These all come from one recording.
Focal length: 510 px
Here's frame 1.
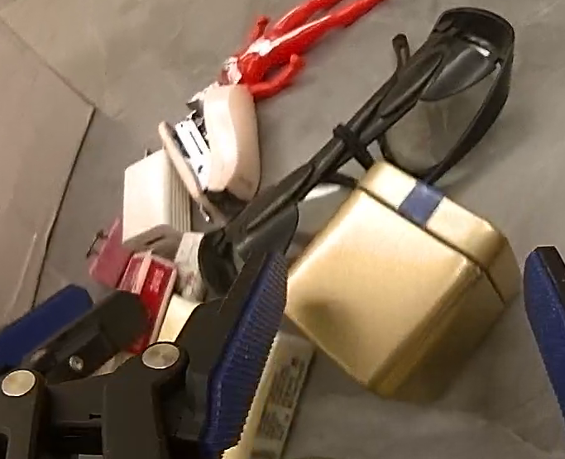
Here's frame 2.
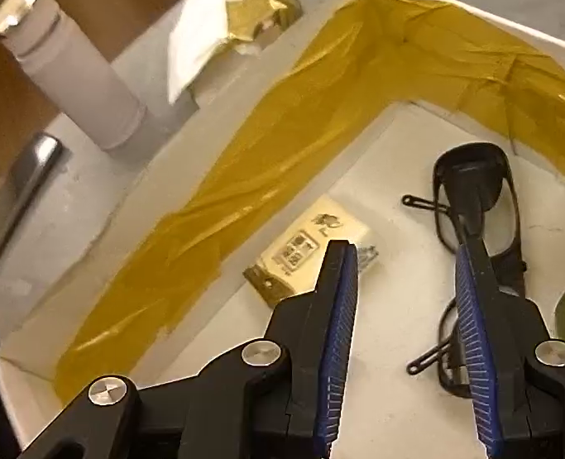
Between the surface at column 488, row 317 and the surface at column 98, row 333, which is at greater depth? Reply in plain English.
The more distant is the surface at column 98, row 333.
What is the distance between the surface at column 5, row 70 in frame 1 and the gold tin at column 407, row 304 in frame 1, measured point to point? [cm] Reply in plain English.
The distance is about 27.3 cm.
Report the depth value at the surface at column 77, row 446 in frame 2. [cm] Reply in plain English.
Maybe 6.8 cm.
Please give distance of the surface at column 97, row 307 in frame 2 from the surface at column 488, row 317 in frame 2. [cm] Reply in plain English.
24.3 cm or so.
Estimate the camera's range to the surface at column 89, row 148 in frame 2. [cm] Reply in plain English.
Looks like 50.0 cm.
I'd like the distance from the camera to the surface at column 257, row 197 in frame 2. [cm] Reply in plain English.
Depth: 31.2 cm.
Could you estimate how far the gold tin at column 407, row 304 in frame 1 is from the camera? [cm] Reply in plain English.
Estimated at 12.6 cm.
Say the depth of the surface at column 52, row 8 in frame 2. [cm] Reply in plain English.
Close to 37.3 cm.
